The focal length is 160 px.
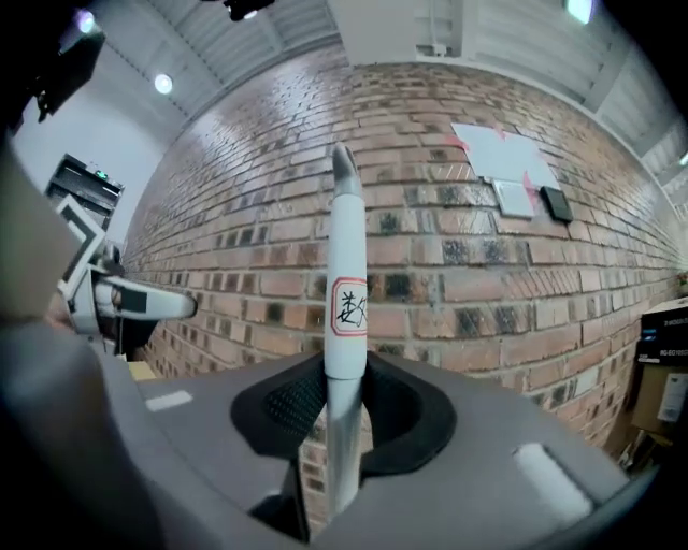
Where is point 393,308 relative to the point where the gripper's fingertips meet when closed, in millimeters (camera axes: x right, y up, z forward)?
(87, -8, 157)

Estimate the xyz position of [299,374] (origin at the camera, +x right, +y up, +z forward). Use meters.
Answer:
(-0.024, -0.052, 0.073)

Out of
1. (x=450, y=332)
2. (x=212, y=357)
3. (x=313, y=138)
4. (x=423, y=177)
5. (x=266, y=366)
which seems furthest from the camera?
(x=313, y=138)

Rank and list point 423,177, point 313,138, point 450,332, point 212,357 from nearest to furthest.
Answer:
point 450,332 → point 423,177 → point 212,357 → point 313,138

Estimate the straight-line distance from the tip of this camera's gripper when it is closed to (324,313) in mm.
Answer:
190

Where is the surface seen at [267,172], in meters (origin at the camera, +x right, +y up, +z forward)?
(-0.248, 0.316, 0.435)

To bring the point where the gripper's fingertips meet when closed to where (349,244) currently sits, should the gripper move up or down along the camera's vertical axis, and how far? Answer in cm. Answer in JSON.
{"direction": "up", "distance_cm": 7.0}

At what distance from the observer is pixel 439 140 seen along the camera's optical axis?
1.017 feet

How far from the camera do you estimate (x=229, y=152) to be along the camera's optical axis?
58.4 cm

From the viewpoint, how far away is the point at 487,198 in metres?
0.255

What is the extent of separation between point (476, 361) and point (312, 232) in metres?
0.394

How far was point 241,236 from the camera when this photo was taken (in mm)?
398

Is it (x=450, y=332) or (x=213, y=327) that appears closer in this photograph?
(x=450, y=332)

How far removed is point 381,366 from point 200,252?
64.7 centimetres

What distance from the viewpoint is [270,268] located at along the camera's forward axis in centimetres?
34.6

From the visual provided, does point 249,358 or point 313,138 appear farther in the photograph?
point 313,138

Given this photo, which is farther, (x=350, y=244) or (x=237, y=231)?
(x=237, y=231)

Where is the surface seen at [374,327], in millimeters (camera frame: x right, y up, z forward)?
(48, -92, 265)

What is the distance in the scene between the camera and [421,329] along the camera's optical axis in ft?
0.802

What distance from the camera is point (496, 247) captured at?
23.5 centimetres

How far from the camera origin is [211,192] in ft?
1.725

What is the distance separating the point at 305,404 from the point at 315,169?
46.5 centimetres

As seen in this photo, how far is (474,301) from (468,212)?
170 millimetres

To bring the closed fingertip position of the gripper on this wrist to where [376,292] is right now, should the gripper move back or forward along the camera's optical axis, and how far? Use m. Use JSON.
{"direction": "forward", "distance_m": 0.170}

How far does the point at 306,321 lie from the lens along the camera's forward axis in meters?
0.297

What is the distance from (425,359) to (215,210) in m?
0.750

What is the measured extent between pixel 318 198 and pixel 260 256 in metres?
0.194
